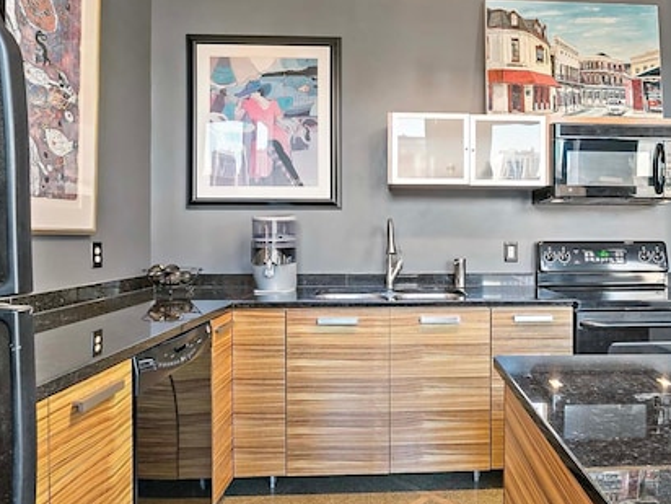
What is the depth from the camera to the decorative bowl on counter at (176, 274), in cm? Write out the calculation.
Edge pixels: (146, 274), (200, 274)
Real span across the view ≈ 26.9 cm
Apparent span = 200 - 146 = 54 px
Focal length ≈ 540 px
Distance from the camera = focal length · real span / apparent span = 540 · 26.9 / 54 = 269.0 cm
